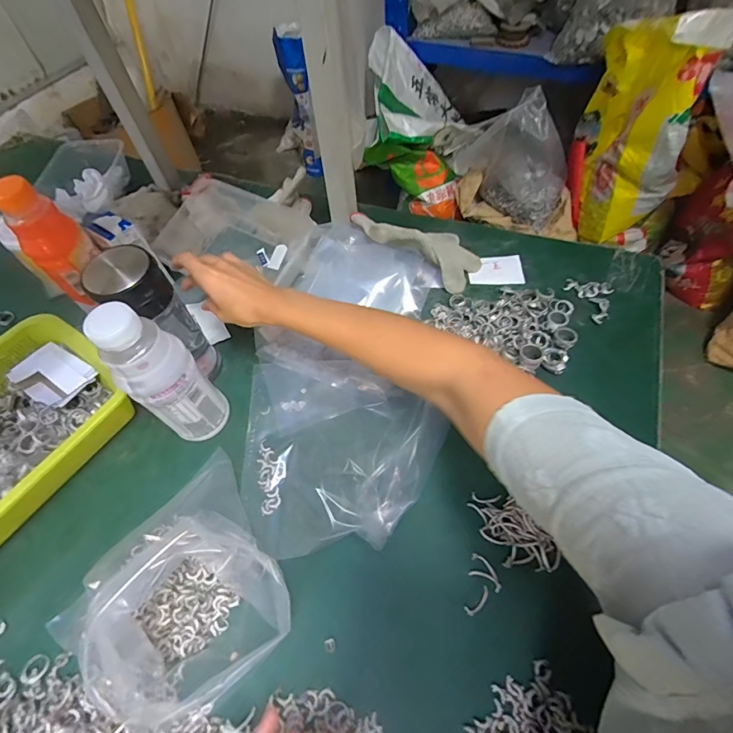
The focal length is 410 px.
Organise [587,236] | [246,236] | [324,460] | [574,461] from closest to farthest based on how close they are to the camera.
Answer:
[574,461], [324,460], [246,236], [587,236]

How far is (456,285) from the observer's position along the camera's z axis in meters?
0.565

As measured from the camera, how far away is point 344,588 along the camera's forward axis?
0.390m

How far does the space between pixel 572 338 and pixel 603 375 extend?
0.056 metres

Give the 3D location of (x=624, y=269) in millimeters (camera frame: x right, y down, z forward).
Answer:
(356, -135, 567)

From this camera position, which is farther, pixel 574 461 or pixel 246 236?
pixel 246 236

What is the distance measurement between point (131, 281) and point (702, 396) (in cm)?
160.5

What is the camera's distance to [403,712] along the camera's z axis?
1.134 ft

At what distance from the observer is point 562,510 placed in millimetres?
238

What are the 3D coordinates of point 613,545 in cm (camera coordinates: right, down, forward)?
(12.5, 9.1, 20.8)

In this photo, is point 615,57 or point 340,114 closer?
point 340,114

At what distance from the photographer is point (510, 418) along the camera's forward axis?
28.2 centimetres

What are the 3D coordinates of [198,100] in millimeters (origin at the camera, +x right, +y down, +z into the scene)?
(-956, -1517, 2340)

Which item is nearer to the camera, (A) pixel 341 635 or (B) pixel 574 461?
(B) pixel 574 461

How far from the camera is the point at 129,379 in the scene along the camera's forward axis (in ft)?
1.196

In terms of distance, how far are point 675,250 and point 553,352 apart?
1.211 metres

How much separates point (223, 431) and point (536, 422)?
35.3cm

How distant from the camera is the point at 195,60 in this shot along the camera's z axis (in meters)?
2.178

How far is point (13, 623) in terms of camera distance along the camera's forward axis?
40.0cm

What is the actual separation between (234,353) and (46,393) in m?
0.214

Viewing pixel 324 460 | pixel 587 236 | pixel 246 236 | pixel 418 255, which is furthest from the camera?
pixel 587 236

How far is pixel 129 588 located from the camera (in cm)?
31.2

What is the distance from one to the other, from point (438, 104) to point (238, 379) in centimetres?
146.3
